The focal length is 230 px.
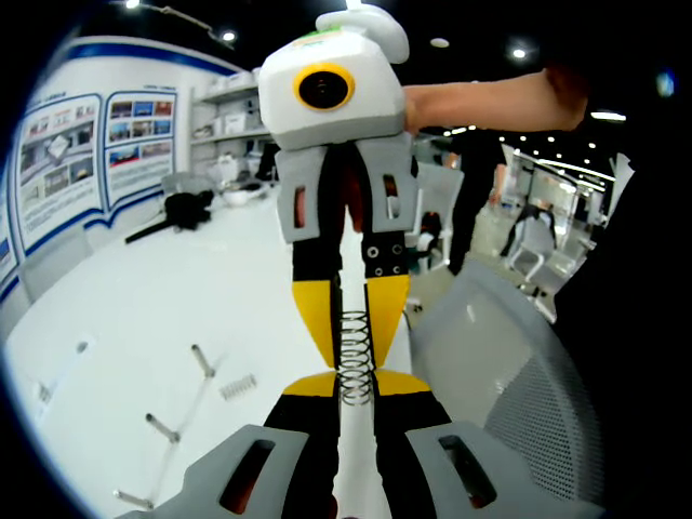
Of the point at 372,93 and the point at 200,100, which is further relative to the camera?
the point at 200,100

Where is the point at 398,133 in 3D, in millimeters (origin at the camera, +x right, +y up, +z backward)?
(28, 77, -117)

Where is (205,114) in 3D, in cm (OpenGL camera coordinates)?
(-185.1, 193.5, -203.6)

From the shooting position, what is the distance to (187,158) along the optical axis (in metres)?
2.00

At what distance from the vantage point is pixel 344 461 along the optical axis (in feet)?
0.58

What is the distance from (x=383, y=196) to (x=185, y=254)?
2.137ft

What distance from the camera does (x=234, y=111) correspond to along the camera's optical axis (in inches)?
97.14

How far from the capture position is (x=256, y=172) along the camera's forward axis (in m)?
2.13

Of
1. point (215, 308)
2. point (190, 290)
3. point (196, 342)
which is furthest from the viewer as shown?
point (190, 290)

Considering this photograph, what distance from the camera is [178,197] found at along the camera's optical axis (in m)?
0.79

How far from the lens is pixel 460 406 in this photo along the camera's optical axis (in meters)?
0.22

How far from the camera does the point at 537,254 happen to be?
4.358 feet

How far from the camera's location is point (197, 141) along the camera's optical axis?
194.4 cm

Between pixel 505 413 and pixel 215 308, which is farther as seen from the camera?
pixel 215 308

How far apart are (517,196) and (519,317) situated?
643.2 centimetres

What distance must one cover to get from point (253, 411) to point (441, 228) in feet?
3.64

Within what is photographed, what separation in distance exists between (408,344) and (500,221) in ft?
17.62
